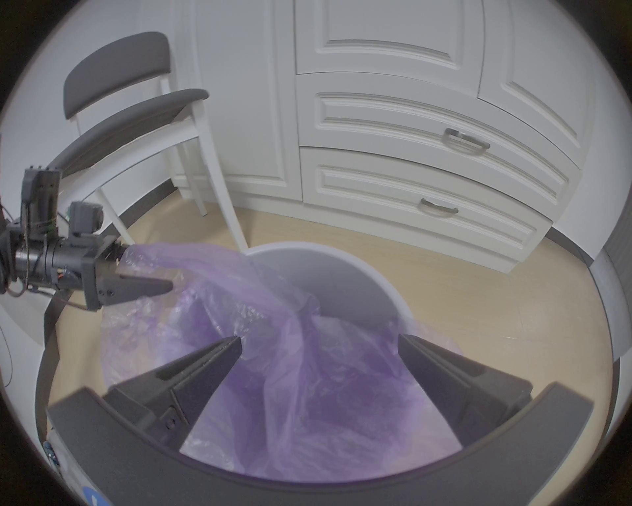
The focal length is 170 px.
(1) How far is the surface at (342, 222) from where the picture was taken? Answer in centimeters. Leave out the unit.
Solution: 56.5
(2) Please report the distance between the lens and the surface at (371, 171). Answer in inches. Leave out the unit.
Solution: 15.8
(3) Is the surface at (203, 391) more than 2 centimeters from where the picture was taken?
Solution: Yes
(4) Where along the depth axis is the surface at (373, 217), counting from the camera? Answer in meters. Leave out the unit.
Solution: 0.502
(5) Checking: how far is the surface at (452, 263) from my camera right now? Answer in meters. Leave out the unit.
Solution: 0.465
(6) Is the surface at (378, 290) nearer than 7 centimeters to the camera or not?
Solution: No
